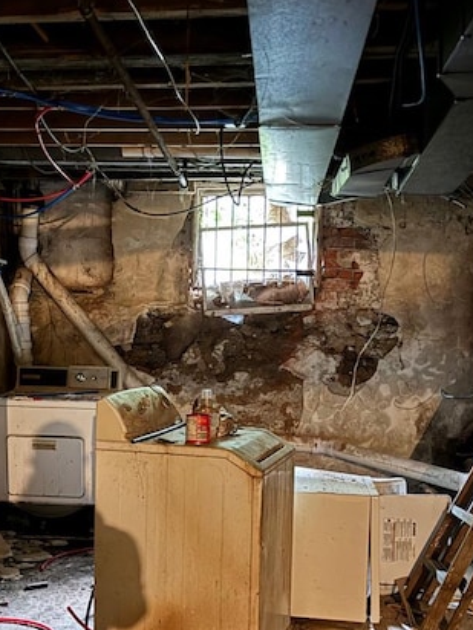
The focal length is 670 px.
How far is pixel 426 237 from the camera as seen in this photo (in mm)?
5185

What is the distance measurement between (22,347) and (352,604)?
3246mm

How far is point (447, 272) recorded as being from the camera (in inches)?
203

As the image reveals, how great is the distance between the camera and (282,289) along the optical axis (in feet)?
17.2

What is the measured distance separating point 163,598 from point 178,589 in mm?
83

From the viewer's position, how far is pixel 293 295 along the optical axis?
5237 millimetres

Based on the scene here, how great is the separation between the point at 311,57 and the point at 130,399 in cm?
149

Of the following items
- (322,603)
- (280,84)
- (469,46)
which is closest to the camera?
(469,46)

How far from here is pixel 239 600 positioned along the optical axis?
2564 millimetres

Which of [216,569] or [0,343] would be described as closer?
[216,569]

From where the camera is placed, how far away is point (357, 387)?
515cm

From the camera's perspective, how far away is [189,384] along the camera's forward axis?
17.3 feet

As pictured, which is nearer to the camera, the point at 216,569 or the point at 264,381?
the point at 216,569

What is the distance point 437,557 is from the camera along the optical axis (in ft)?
11.5

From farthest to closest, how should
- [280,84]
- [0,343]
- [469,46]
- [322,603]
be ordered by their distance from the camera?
[0,343] > [322,603] > [280,84] > [469,46]

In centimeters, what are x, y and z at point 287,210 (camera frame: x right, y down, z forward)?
(38, -77, 534)

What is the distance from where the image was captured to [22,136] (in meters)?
4.19

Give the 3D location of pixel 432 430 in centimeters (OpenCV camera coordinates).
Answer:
(150, 90, 507)

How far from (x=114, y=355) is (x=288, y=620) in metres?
2.67

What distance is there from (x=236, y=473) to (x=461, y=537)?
4.60 feet

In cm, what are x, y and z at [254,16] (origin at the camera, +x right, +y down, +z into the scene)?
(5, -87, 218)

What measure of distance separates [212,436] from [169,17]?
1599 mm
